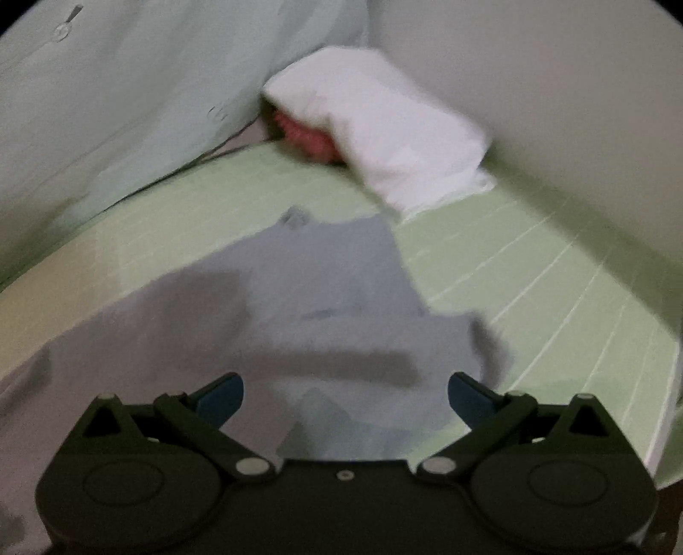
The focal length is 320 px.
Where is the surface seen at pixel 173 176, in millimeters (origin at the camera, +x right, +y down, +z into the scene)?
(-294, -198, 454)

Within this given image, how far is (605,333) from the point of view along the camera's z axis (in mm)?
218

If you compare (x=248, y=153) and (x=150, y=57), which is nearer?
(x=150, y=57)

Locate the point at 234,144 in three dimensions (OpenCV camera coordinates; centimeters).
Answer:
(-20.0, -26.1, 48.8)

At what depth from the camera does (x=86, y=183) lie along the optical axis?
33.8cm

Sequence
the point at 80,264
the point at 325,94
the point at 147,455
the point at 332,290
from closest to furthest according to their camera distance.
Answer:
the point at 147,455
the point at 332,290
the point at 80,264
the point at 325,94

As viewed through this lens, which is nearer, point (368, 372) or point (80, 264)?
point (368, 372)

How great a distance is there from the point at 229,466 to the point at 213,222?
13.26 inches

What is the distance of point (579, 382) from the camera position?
189 millimetres

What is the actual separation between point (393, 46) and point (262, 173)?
36.5 centimetres

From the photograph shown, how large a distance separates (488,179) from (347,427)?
0.36 m

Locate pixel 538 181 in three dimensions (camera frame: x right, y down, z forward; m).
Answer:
(0.293, -0.174, 0.412)

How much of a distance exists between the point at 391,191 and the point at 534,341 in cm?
21.6

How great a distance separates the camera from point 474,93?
0.42 m

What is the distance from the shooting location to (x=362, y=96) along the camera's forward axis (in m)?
0.37

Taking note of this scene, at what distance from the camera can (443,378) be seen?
20.2cm

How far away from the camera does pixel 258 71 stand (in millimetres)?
404

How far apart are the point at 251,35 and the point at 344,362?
48.1cm

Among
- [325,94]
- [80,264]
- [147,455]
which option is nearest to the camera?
[147,455]

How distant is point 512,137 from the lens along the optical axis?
0.41 metres

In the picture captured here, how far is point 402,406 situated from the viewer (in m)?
0.19

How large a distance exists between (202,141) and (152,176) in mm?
99

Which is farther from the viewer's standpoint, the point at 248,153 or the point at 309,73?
the point at 248,153
